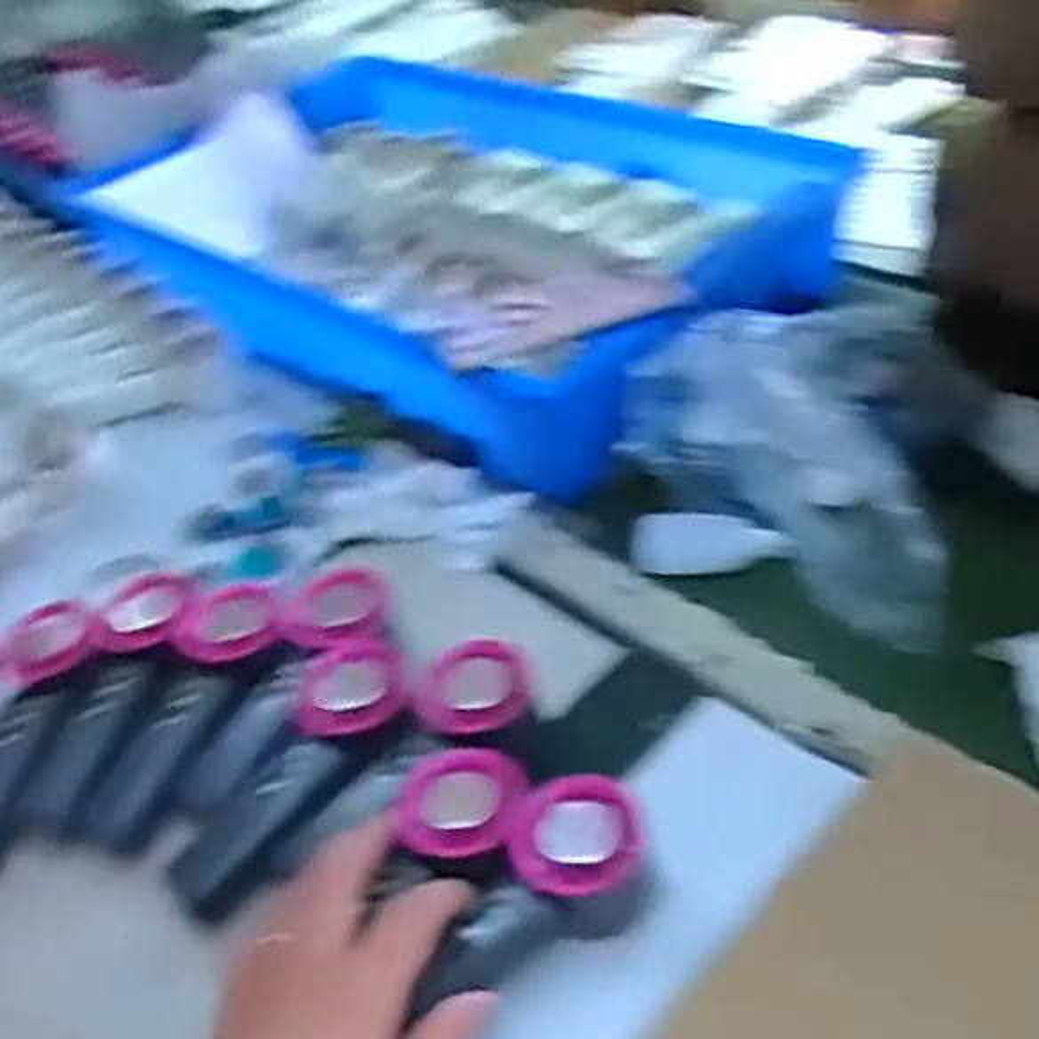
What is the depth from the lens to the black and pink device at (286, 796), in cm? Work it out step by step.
Edges: (398, 652), (175, 889)
True span parallel to the image plane ≈ 16.5 cm
Span in the image = √((398 − 175)² + (889 − 652)²) = 325 px
Focal length ≈ 1110 px
Depth = focal length × true span / span in the image = 1110 × 16.5 / 325 = 56.4 cm
